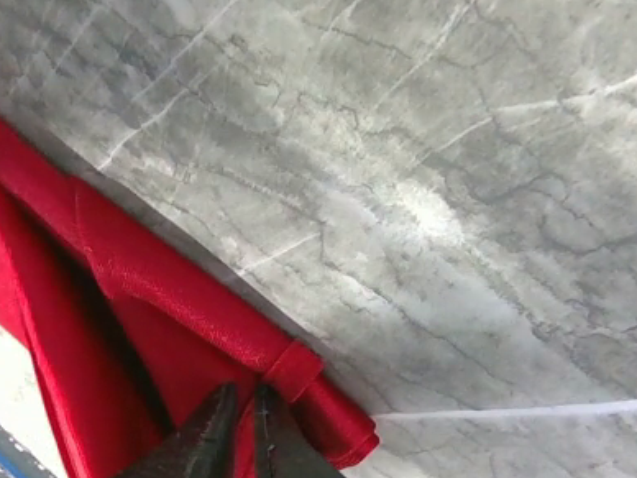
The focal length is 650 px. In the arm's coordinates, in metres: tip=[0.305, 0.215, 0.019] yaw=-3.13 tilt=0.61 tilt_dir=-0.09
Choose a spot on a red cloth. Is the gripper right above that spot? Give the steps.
Red cloth: pixel (132, 334)
Spot straight below the gripper: (243, 401)
Offset right in the image ≈ -0.025 m
Offset up in the image ≈ 0.014 m
Image right, in the arm's axes = (cos(yaw), sin(yaw)) = (cos(-3.13), sin(-3.13)) = (-1.000, -0.012)
Image up, in the arm's axes = (-sin(yaw), cos(yaw)) = (0.012, -1.000)
Move = offset right · image right + offset up · image up = -0.025 · (-1.000, -0.012) + 0.014 · (0.012, -1.000) = (0.025, -0.014) m
Target = tip + move = (0.305, 0.215) + (0.025, -0.014) = (0.330, 0.201) m
Distance to move = √(0.025² + (-0.014)²) = 0.029 m
Lined up (within 0.02 m)? 0.029 ≥ 0.02, so no
